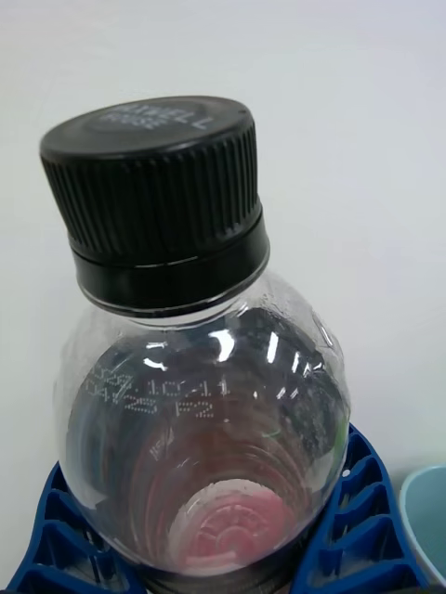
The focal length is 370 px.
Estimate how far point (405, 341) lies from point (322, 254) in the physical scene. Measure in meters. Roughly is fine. That's roughly 0.10 m.
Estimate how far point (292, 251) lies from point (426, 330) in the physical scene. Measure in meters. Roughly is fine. That's roughly 0.14 m.
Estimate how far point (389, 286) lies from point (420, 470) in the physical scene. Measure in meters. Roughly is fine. That's roughly 0.17 m.
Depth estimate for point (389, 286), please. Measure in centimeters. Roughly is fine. It's roughly 31 cm from the lens.
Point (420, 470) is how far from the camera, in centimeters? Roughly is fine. It's 33 cm away.
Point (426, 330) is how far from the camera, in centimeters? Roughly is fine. Around 31 cm.
